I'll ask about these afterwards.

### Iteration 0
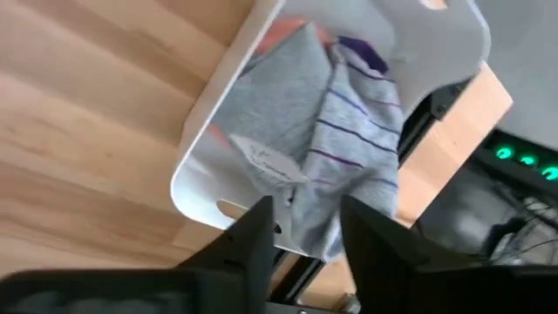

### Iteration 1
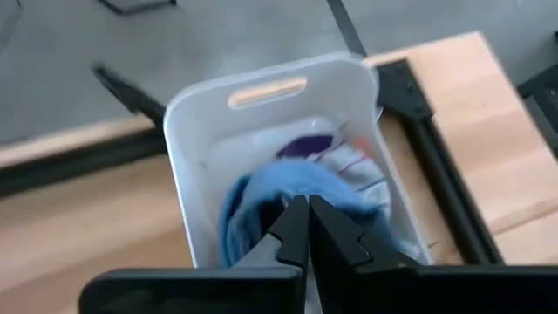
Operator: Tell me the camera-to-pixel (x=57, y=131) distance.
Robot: The depth is 108.1 cm.
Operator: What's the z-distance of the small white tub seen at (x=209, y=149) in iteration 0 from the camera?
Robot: It's roughly 22.7 cm from the lens.
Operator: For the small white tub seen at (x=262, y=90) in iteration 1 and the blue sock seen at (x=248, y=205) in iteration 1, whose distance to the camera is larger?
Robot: Looks like the small white tub.
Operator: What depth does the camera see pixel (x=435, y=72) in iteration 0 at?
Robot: Its depth is about 21.4 cm.
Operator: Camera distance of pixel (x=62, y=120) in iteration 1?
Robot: Pixel (x=62, y=120) in iteration 1 sits about 110.1 cm away.
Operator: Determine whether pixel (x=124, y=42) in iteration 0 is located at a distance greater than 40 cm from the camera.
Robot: No.
